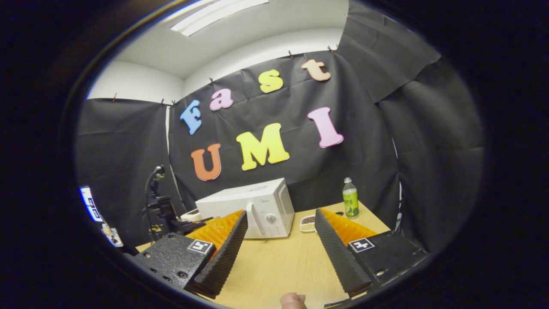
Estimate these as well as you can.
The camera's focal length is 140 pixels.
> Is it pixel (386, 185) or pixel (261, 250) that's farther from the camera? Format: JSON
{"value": "pixel (386, 185)"}
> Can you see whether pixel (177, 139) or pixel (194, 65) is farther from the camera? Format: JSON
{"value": "pixel (194, 65)"}
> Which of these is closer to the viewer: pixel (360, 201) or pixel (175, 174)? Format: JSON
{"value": "pixel (360, 201)"}
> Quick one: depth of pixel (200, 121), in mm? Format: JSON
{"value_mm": 1032}
